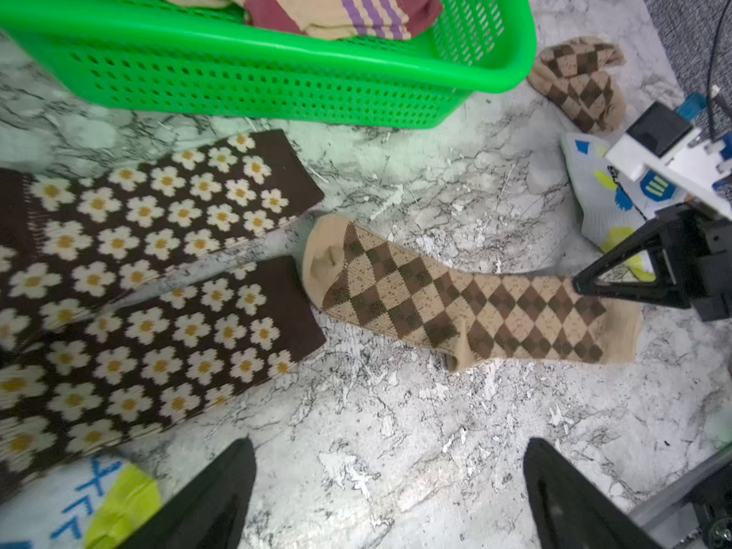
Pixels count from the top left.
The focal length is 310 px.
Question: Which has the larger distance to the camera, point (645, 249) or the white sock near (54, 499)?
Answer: It's point (645, 249).

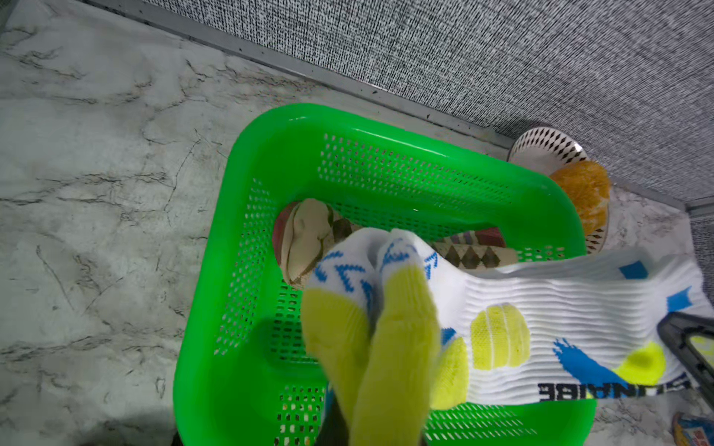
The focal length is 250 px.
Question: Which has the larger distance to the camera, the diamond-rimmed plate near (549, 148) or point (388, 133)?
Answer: It's the diamond-rimmed plate near (549, 148).

